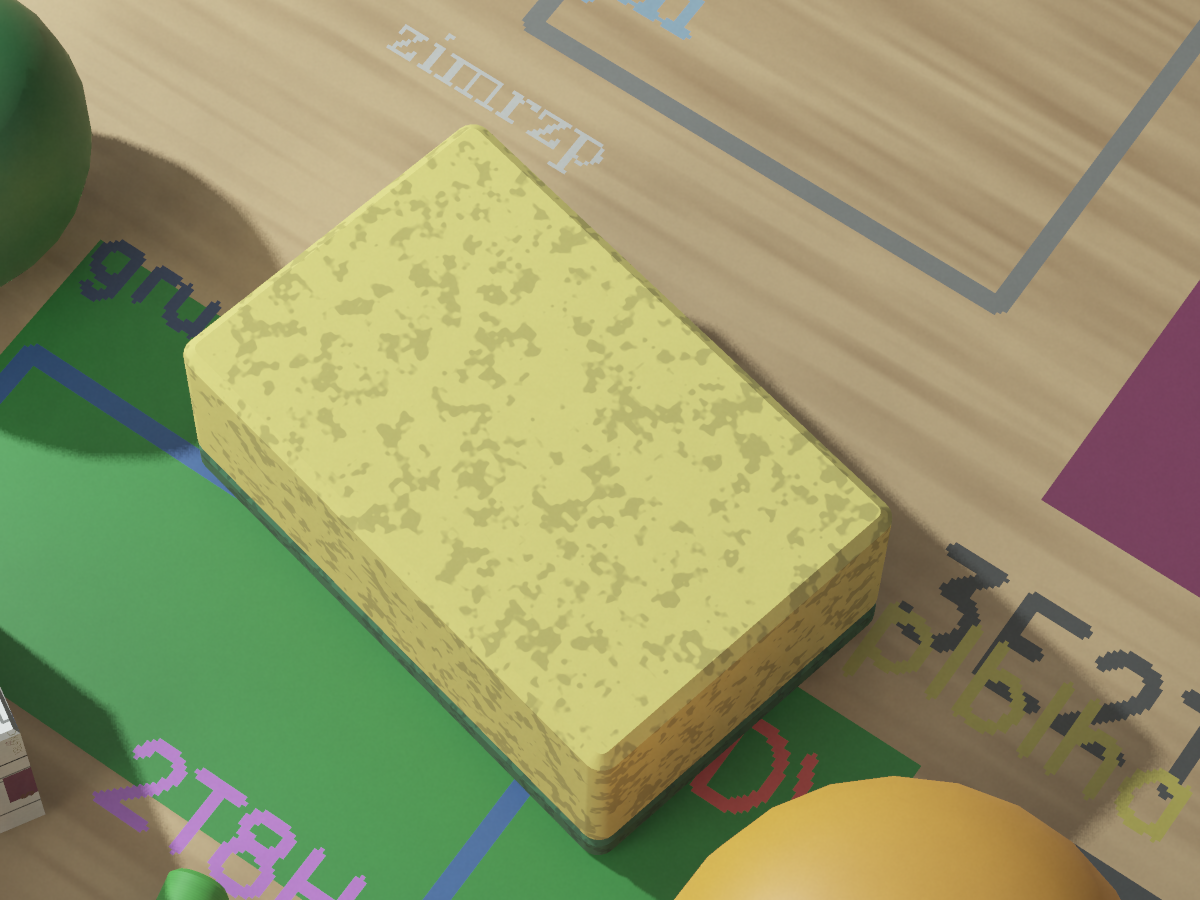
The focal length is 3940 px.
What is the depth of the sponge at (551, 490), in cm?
65.2
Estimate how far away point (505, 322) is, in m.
0.644
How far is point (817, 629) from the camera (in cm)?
64.2
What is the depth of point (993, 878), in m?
0.570
